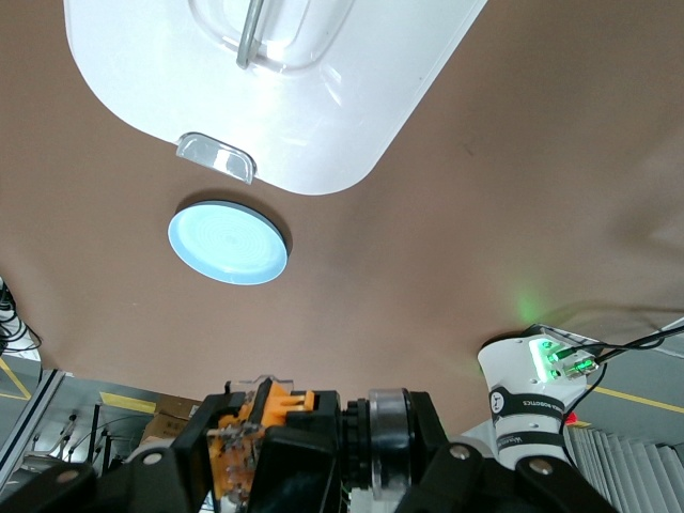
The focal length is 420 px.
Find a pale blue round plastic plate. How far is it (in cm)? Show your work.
Position in the image: (224, 239)
Edge pixels: (170, 222), (285, 261)
Size in the image = √((285 - 170)² + (261 - 222)²) = 121 px
True size ≈ 18.9 cm
Distance = focal length × true size / size in the image = 420 × 18.9 / 121 = 65.6 cm
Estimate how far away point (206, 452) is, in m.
0.130
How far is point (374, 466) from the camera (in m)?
0.126
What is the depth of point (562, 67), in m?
0.415
